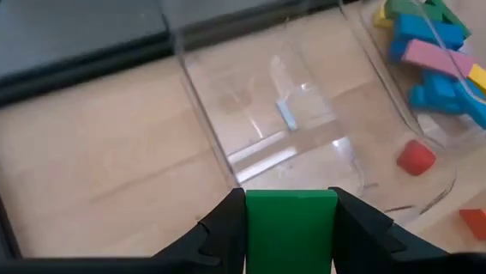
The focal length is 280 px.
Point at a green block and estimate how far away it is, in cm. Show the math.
Pixel: (291, 214)
Edges: (248, 243), (331, 243)
Apparent size = 331 - 248 = 83 px
Actual size ≈ 2.7 cm
Depth = focal length * actual size / apparent size = 280 * 2.7 / 83 = 9.1 cm
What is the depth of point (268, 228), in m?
0.09
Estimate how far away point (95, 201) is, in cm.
25.8
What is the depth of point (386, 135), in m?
0.34
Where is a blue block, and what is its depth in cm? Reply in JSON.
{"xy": [412, 28], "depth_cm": 34.2}
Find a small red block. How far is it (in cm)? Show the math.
Pixel: (417, 159)
Edges: (403, 150), (429, 168)
Apparent size = sqrt((429 - 403)^2 + (168 - 150)^2) = 32 px
Actual size ≈ 3.6 cm
Depth = focal length * actual size / apparent size = 280 * 3.6 / 32 = 31.5 cm
